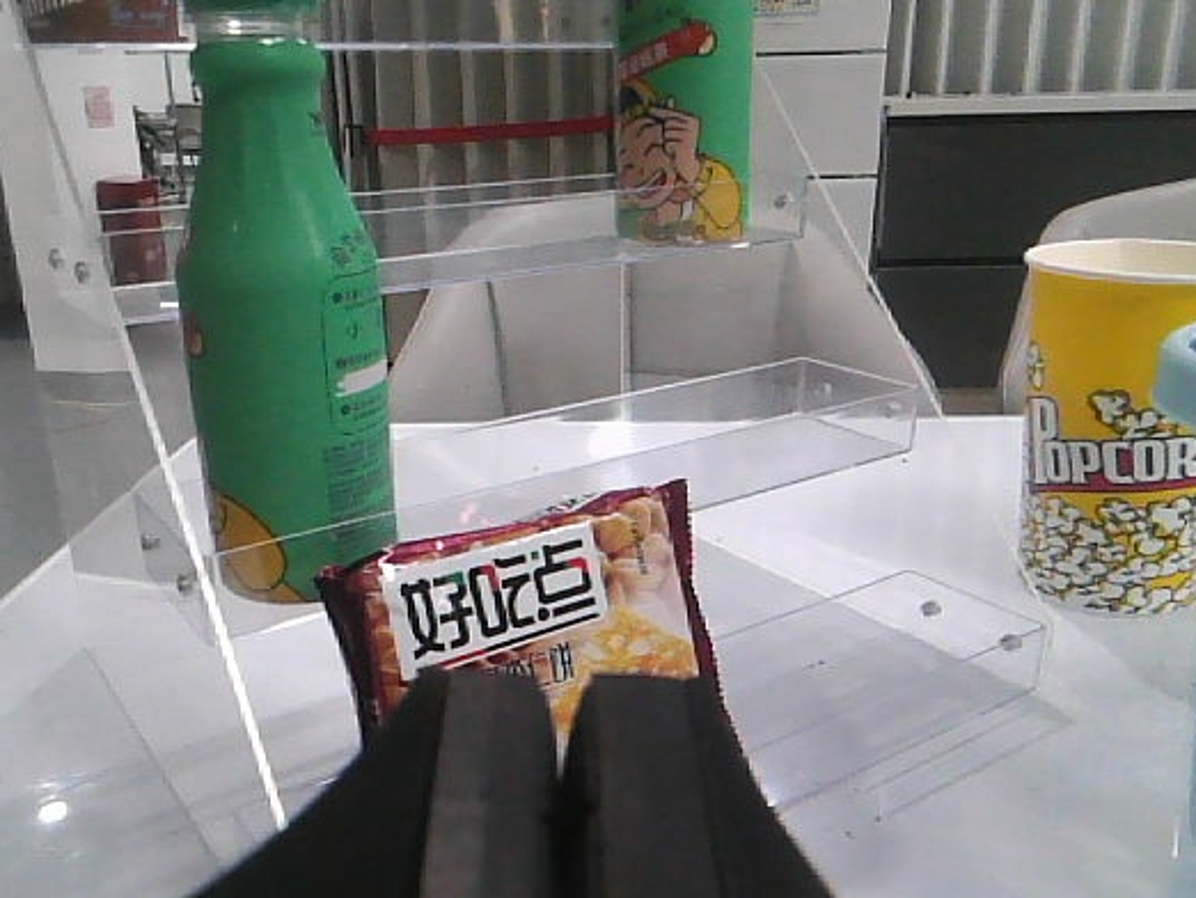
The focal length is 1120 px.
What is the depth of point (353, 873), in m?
0.08
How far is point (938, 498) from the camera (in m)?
0.75
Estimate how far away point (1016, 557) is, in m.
0.65
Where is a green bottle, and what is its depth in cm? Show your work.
Pixel: (276, 269)
Endpoints: (182, 308), (376, 285)
Size in the image = √((376 − 182)² + (308 − 285)²) = 195 px
Actual size ≈ 6.2 cm
Depth = focal length × actual size ÷ size in the image = 1120 × 6.2 ÷ 195 = 35.6 cm
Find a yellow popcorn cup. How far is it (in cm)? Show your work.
Pixel: (1116, 486)
Endpoints: (1154, 613), (1160, 242)
Size in the image = √((1160 − 1154)² + (613 − 242)²) = 371 px
Actual size ≈ 19.5 cm
Depth = focal length × actual size ÷ size in the image = 1120 × 19.5 ÷ 371 = 58.9 cm
